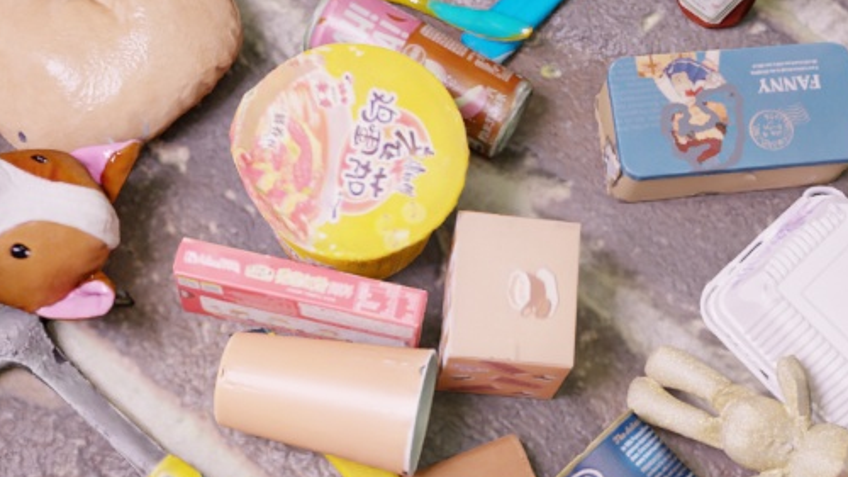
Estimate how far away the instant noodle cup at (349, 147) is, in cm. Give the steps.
Opposite edges: (230, 150), (469, 150)
Physical span ≈ 15.0 cm
Apparent span = 469 − 230 = 239 px
Focal length ≈ 1560 px
Distance = focal length × physical span / apparent span = 1560 × 15.0 / 239 = 97.9 cm
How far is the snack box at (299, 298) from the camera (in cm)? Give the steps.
Opposite edges: (172, 271), (422, 325)
Physical span ≈ 15.9 cm
Apparent span = √((422 − 172)² + (325 − 271)²) = 256 px
Distance = focal length × physical span / apparent span = 1560 × 15.9 / 256 = 96.9 cm
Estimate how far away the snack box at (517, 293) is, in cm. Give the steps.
Opposite edges: (510, 215), (510, 396)
Physical span ≈ 11.3 cm
Apparent span = 396 − 215 = 181 px
Distance = focal length × physical span / apparent span = 1560 × 11.3 / 181 = 97.4 cm
